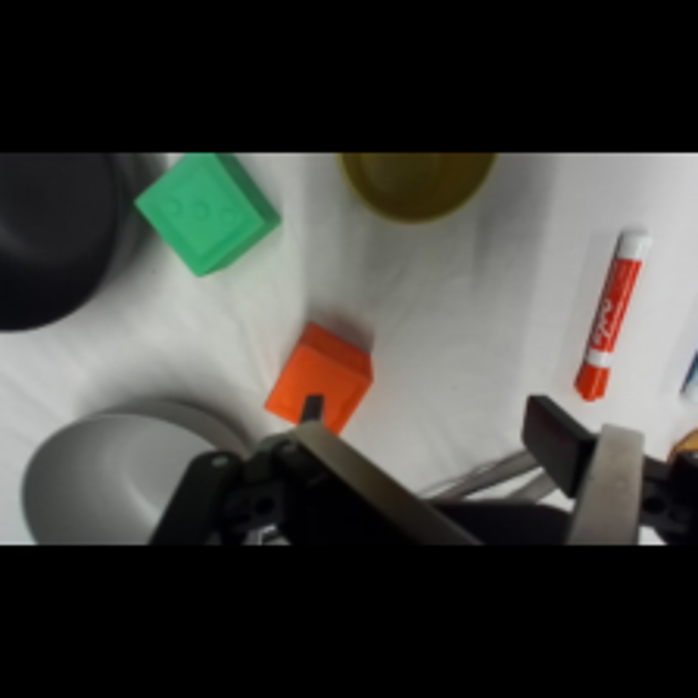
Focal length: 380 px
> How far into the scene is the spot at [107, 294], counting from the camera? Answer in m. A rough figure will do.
0.29
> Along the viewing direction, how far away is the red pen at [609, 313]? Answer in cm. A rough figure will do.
27
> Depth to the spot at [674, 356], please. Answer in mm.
287
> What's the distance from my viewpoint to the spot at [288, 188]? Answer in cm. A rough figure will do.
26
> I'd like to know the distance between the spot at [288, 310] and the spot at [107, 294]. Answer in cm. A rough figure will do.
14
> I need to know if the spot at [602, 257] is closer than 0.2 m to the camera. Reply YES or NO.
NO.
